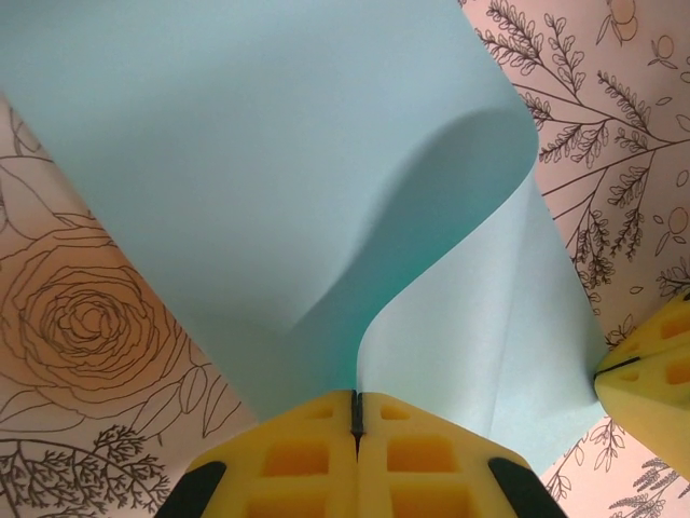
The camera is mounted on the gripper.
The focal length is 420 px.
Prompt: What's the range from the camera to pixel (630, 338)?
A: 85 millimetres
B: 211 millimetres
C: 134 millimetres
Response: C

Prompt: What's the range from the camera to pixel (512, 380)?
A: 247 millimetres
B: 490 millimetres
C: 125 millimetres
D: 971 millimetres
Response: C

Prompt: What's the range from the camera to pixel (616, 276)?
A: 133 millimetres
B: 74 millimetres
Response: A

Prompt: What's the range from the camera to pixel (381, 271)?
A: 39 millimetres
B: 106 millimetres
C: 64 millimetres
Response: B

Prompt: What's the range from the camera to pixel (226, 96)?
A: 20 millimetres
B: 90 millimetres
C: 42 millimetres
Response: B

